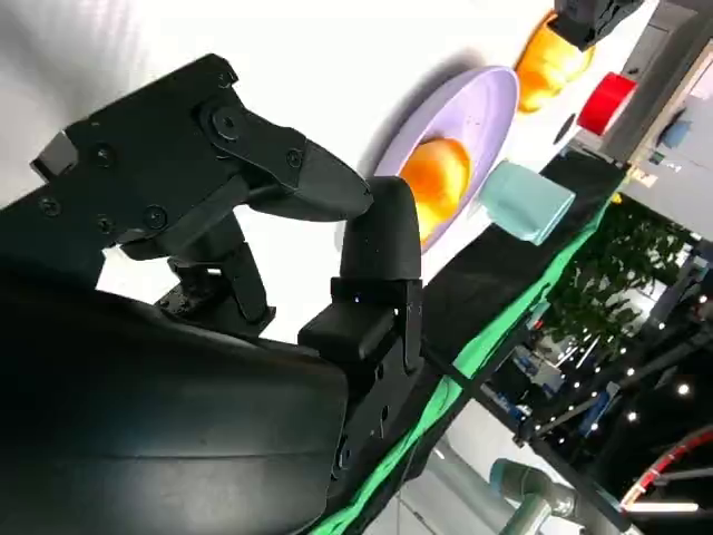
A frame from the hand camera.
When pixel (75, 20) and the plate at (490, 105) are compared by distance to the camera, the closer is pixel (75, 20).
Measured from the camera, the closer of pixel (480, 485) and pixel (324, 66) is pixel (324, 66).
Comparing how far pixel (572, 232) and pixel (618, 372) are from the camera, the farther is pixel (618, 372).
